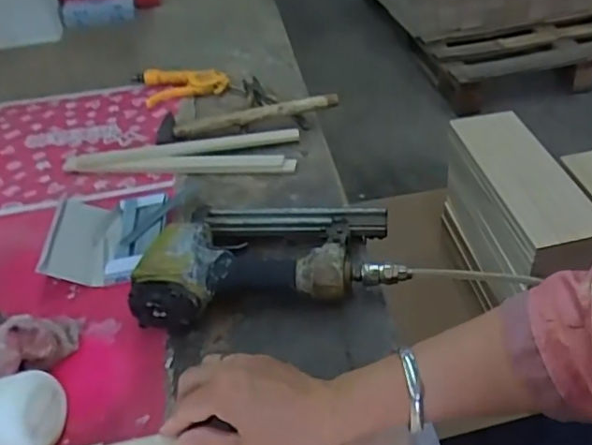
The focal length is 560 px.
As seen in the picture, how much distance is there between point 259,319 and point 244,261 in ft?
0.192

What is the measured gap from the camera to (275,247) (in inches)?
24.47

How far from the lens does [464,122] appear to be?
774 mm

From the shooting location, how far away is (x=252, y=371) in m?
0.418

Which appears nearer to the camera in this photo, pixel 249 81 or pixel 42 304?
pixel 42 304

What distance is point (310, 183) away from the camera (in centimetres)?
71.2

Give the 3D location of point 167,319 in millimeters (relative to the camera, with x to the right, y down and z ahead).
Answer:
(-113, 89, 545)

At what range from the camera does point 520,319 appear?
360 mm

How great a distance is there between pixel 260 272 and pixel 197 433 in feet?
0.540

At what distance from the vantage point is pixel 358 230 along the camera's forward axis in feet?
1.987

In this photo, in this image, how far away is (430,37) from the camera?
2.394 meters

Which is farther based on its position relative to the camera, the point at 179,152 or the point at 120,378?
the point at 179,152

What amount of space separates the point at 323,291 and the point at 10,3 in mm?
874

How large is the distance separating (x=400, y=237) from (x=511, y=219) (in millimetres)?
375

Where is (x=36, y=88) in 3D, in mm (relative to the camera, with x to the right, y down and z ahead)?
(-449, -237, 1108)

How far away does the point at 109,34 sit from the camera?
1.157 metres

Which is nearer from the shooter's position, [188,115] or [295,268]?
[295,268]

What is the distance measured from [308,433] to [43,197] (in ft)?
1.673

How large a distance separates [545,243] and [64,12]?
993 mm

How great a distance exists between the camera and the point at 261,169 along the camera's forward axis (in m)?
0.747

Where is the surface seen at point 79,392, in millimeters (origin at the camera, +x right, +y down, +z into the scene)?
(-184, 149, 536)

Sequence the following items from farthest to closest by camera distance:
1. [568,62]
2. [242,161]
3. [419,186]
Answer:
[568,62] > [419,186] > [242,161]

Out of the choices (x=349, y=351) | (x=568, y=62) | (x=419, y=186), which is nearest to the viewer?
(x=349, y=351)
